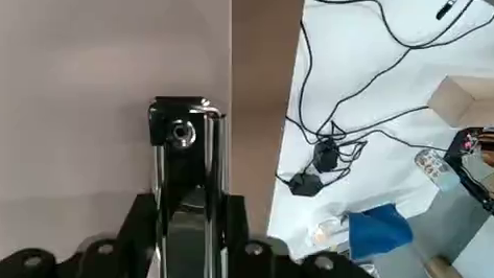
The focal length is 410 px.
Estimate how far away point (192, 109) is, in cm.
14.4
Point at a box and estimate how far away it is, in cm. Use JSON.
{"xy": [466, 100], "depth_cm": 96.0}
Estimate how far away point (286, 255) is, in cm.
11.0
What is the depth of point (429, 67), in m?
0.948
